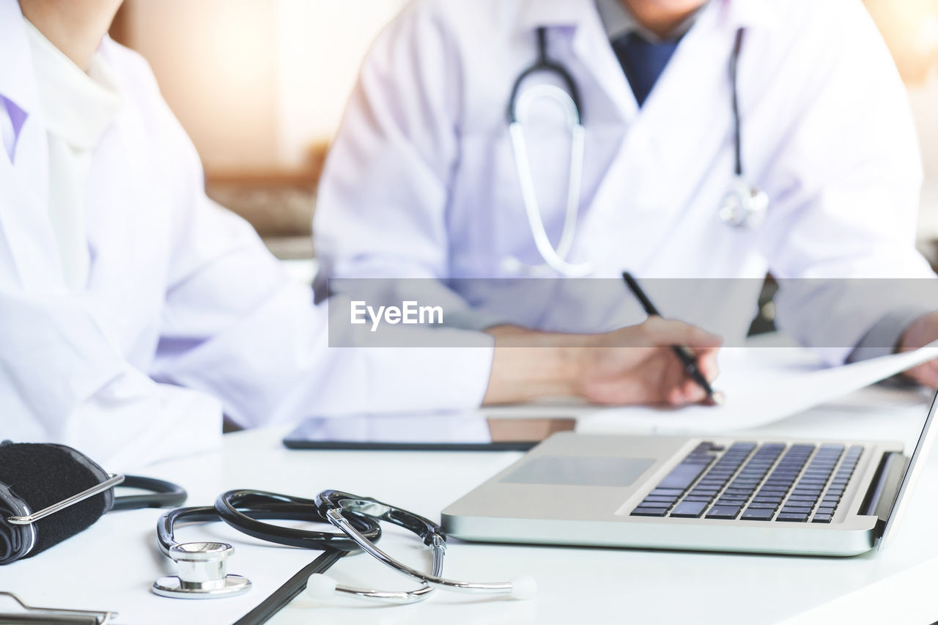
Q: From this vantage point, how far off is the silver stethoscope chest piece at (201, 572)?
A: 66.5 centimetres
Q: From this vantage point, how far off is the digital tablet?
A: 107.7 centimetres
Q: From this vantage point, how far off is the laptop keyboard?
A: 81.7 centimetres
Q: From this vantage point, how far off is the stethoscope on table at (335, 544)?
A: 71.1 centimetres
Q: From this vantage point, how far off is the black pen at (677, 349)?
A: 123.3 centimetres
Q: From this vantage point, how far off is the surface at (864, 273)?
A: 138.7 centimetres
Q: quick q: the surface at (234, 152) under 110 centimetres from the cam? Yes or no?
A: no
